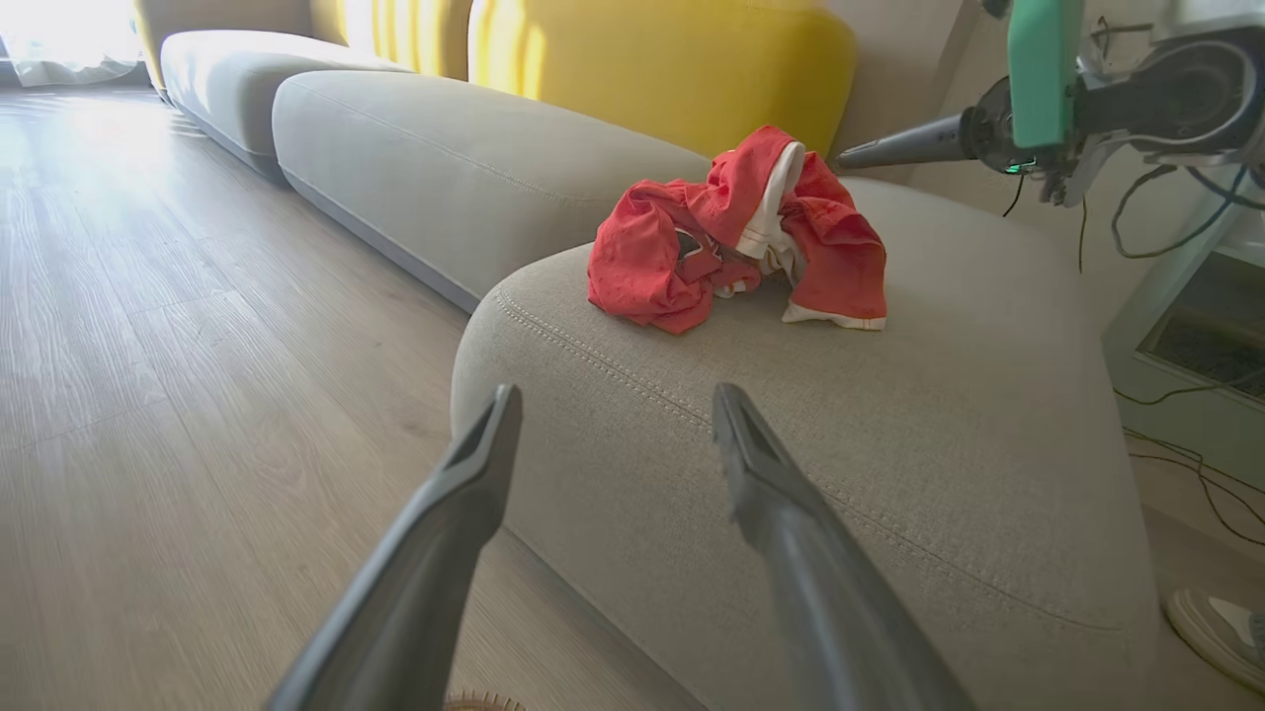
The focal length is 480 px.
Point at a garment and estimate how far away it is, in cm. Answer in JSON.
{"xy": [692, 235], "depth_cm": 38.2}
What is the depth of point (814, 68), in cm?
102.7
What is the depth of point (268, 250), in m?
1.156
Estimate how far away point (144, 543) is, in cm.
53.1
